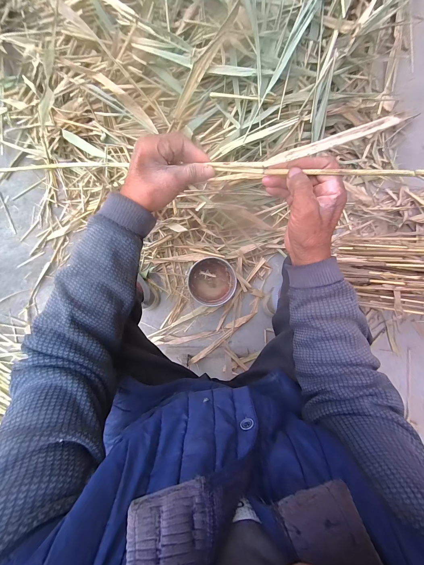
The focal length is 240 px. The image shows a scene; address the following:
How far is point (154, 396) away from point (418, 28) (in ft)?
4.259

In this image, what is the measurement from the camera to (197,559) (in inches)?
5.47

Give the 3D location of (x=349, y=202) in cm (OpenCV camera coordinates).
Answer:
(45.5, -26.6, 77.9)

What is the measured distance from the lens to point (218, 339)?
0.856m

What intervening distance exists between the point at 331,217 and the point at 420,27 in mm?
1019

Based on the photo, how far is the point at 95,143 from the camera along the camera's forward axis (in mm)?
737

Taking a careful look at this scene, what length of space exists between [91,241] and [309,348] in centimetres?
32.6

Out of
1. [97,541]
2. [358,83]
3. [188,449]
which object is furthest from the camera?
[358,83]

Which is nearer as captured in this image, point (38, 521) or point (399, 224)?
point (38, 521)

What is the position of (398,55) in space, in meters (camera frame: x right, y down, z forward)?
(0.571, -0.696, 0.722)

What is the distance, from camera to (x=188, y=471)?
200 millimetres

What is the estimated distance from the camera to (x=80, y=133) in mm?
717

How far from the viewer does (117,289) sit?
0.317 meters

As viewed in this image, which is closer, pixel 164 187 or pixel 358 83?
pixel 164 187

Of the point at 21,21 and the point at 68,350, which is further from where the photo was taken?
the point at 21,21

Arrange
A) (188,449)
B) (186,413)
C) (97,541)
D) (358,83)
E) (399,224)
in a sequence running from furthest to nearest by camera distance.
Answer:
(399,224), (358,83), (186,413), (188,449), (97,541)

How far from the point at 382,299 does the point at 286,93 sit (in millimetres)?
624

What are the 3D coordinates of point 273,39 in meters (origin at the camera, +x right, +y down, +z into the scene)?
(0.146, -0.574, 0.556)

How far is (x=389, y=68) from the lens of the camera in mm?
736

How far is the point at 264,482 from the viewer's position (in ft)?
0.690

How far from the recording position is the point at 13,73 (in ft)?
2.396

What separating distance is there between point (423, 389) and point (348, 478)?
37.24 inches

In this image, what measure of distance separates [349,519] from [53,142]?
100.2cm
